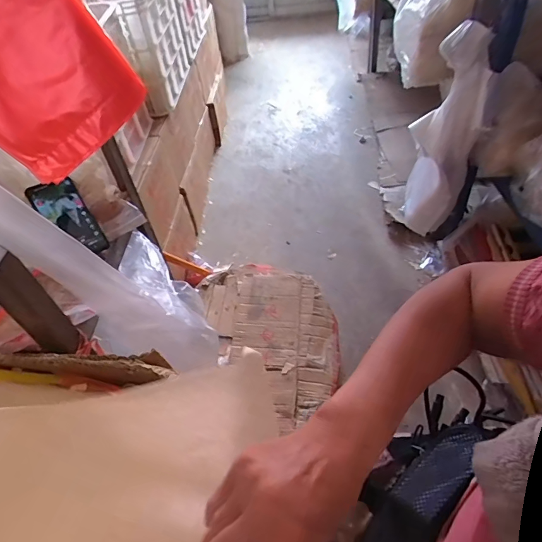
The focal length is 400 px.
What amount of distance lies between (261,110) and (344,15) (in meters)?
0.724

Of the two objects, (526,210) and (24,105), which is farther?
(526,210)

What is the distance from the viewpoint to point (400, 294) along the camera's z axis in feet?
3.879

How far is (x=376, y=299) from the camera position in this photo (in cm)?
117.5

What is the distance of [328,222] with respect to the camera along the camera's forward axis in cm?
149.3

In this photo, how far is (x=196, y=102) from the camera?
5.140 feet

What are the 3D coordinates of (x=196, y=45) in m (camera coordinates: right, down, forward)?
(-0.298, -0.907, 1.597)

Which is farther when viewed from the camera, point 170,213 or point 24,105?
point 170,213

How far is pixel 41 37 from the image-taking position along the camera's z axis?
9.46 inches

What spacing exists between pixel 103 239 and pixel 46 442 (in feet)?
1.256

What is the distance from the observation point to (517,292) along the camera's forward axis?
293 mm

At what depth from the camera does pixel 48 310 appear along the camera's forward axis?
514 mm

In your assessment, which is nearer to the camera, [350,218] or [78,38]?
[78,38]

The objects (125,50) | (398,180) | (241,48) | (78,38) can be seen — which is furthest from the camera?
(241,48)

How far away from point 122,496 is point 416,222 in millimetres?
1029

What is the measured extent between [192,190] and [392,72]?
1.326 m

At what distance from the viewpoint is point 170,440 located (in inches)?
14.47

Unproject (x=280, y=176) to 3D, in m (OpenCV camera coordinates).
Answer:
(0.040, -0.385, 1.623)

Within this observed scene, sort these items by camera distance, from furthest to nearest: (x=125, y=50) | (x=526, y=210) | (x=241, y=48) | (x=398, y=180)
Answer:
(x=241, y=48) → (x=398, y=180) → (x=125, y=50) → (x=526, y=210)

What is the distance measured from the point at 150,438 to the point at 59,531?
9.6cm

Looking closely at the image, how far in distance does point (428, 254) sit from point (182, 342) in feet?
3.190

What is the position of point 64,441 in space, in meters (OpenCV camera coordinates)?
(-0.196, 0.162, 0.378)

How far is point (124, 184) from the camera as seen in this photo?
2.519ft
